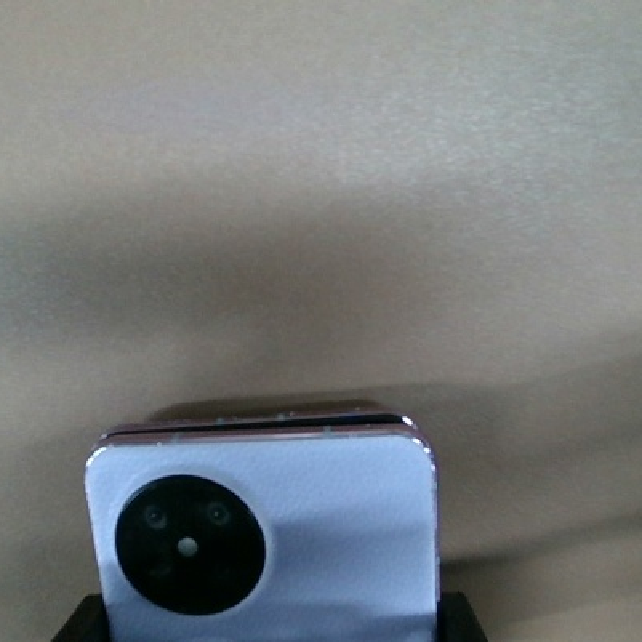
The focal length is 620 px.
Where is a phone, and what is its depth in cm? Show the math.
Position in the image: (266, 543)
Opposite edges: (104, 593), (438, 585)
Span in the image = √((438 - 104)² + (593 - 585)²) = 334 px
Real span ≈ 7.1 cm
Distance from the camera = focal length · real span / span in the image = 620 · 7.1 / 334 = 13.2 cm
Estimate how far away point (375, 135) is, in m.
0.13
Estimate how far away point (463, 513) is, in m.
0.15
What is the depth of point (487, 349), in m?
0.14
